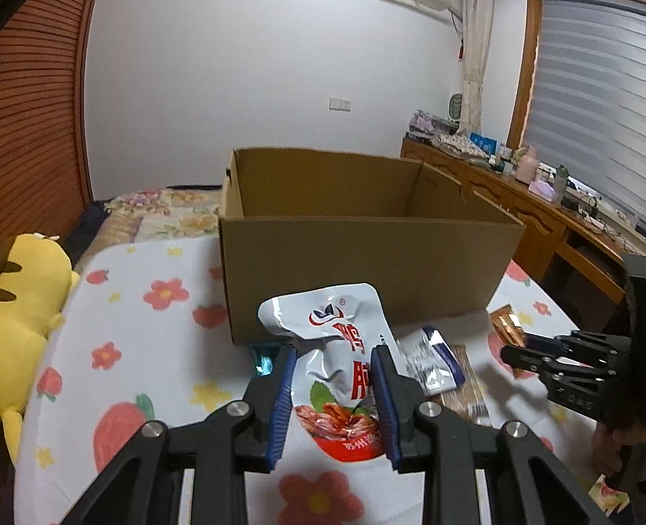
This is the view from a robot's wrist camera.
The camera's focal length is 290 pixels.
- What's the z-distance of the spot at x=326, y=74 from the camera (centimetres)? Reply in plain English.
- The depth of the spot at x=326, y=74 is 177 cm.
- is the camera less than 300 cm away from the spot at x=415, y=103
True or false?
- True
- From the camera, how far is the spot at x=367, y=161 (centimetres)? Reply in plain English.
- The range from the camera to the spot at x=367, y=161 is 42 cm.
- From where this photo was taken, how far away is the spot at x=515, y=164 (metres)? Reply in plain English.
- In camera coordinates, the spot at x=515, y=164 has a depth of 1.51 m.
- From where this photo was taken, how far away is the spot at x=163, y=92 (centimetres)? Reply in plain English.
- The spot at x=163, y=92 lies at roughly 149 cm from the camera.
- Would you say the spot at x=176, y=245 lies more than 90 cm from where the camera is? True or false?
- False
